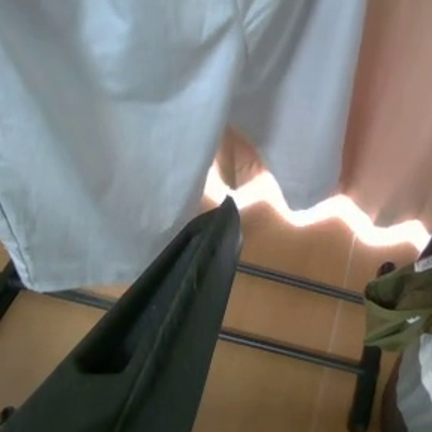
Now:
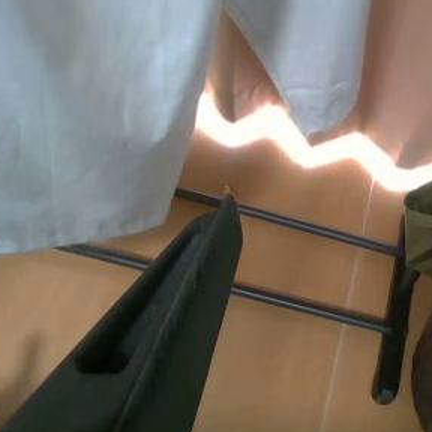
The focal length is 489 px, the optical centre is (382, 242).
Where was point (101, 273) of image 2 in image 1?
hidden
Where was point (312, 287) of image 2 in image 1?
[300, 334]
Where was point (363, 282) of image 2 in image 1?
[343, 330]
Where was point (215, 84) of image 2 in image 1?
[220, 160]
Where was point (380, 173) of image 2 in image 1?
[360, 230]
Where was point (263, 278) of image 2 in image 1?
[257, 327]
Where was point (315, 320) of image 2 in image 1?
[301, 363]
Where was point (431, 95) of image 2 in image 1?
[402, 169]
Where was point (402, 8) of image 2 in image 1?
[374, 108]
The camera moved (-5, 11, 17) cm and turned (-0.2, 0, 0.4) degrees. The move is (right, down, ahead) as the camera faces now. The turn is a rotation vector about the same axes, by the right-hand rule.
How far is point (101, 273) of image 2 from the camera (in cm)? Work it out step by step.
Match in image 1: hidden, so can't triangulate
Depth ~ 73.7 cm
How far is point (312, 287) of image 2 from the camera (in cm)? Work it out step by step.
Match in image 1: (300, 334)
Lens distortion: small
With the camera's turn undone = (300, 334) rotated by (0.2, 0, -0.4) degrees = (301, 333)
Disparity in y = 333 - 287 = 46 px
Pixels from centre = 333 - 242 = 91 px
Depth = (focal length * move down - pixels from centre * move ahead) / disparity = (489 * 11 - 91 * 17) / 46 = (5379 - 1547) / 46 = 3832 / 46 = 83.3 cm
